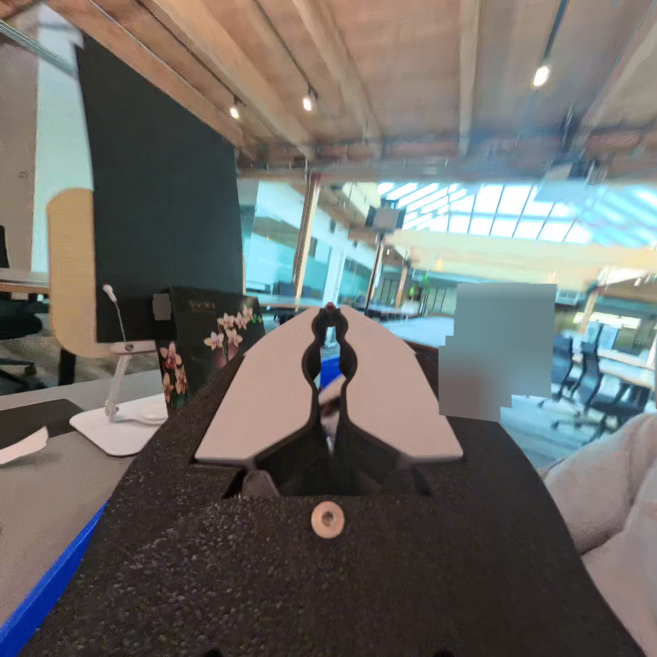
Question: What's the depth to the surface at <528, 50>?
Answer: 253.6 centimetres

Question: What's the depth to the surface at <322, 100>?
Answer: 371.6 centimetres

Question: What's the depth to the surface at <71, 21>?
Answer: 283.1 centimetres

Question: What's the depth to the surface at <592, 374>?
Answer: 278.4 centimetres

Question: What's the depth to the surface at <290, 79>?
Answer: 347.1 centimetres

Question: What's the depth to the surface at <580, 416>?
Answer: 343.3 centimetres

